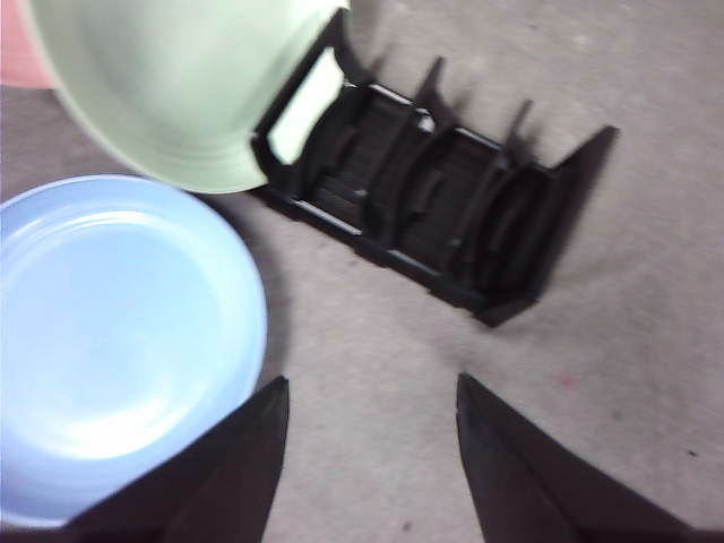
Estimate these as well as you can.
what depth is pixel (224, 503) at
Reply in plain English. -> Looking through the camera, pixel (224, 503) is about 83mm away.
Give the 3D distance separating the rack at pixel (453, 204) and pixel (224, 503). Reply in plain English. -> The actual distance between the rack at pixel (453, 204) and pixel (224, 503) is close to 294mm.
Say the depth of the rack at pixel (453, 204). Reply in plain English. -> The range from the camera to the rack at pixel (453, 204) is 353mm.
